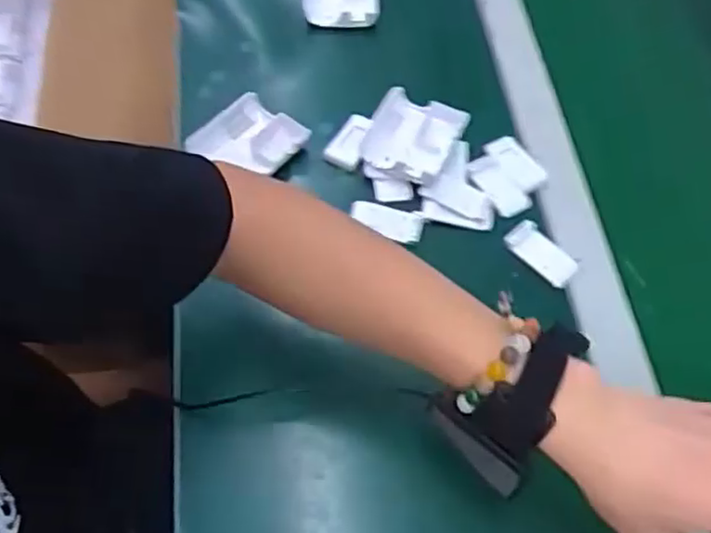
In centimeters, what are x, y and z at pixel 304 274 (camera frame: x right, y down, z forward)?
(-2.8, 0.4, 36.5)

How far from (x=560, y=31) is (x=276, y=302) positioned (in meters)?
0.773

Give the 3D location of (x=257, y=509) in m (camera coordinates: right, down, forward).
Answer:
(-0.063, 0.157, 0.434)

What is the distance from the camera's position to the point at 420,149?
21.88 inches

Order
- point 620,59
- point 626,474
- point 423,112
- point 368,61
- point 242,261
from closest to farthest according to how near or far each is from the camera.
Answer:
point 626,474
point 242,261
point 423,112
point 368,61
point 620,59

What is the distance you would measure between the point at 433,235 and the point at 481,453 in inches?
7.83

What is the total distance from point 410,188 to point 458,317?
214 millimetres

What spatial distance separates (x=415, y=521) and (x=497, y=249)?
0.712ft

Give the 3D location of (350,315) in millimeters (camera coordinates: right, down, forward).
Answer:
(-3, 27, 369)

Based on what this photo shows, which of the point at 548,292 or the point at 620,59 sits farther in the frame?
the point at 620,59

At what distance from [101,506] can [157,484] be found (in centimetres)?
3.7

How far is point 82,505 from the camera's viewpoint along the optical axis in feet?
1.455

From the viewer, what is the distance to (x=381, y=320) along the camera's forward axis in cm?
36.2

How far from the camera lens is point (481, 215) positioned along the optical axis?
54.4cm

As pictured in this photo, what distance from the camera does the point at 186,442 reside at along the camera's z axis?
450mm

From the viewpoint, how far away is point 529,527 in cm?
42.3

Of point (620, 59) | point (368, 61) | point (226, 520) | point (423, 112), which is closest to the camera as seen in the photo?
point (226, 520)

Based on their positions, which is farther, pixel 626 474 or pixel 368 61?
pixel 368 61

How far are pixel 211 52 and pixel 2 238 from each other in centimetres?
34.2

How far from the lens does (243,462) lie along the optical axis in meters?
0.444

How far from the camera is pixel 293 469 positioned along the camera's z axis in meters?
0.442

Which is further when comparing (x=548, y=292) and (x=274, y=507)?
(x=548, y=292)

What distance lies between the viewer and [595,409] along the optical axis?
0.346 meters
